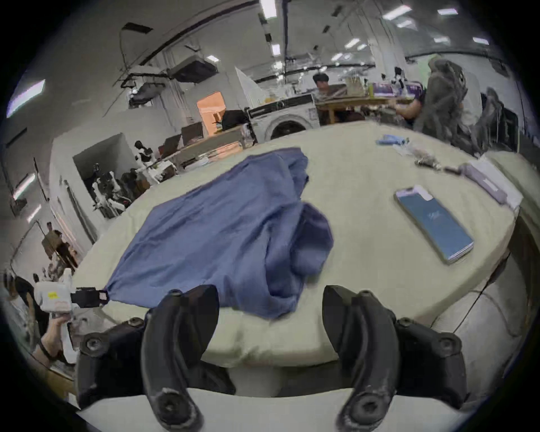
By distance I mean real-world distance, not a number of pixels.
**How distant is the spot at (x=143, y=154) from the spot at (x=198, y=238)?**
409.2 cm.

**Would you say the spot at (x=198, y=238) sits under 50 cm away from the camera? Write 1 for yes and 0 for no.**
1

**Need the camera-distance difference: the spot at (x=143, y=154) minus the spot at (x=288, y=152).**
235.7 cm.

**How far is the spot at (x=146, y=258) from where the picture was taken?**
28.7 cm.

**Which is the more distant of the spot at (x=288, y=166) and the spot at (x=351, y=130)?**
The spot at (x=351, y=130).

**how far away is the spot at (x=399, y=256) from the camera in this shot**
14.0 cm.

